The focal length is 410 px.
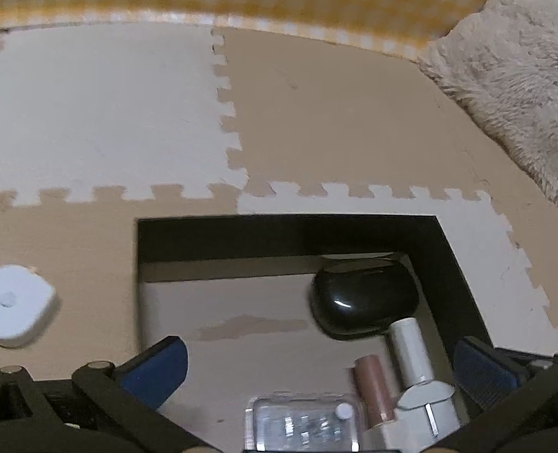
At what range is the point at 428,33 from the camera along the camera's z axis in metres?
0.55

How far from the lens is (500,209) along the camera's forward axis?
413 mm

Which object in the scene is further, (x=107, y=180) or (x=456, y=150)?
(x=456, y=150)

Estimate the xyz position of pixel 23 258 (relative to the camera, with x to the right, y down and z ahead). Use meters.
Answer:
(-0.184, 0.020, 0.247)

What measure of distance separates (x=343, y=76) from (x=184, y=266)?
1.142 ft

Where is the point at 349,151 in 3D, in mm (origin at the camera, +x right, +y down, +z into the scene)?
(70, -75, 397)

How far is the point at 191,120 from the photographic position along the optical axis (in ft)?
1.21

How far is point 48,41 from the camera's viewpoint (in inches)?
15.72

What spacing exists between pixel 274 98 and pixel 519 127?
0.32 meters

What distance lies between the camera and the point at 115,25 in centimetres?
44.5

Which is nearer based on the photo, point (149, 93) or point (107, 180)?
point (107, 180)

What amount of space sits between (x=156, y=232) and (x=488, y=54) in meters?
0.49

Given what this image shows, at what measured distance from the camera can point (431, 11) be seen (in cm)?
50.6

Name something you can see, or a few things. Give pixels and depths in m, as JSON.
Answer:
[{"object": "black box", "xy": [453, 262], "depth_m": 0.248}]

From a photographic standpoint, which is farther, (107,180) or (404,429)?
(107,180)

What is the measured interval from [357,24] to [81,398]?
579 mm

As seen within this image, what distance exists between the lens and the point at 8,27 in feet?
1.32

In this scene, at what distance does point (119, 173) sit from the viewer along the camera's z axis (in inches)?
12.29
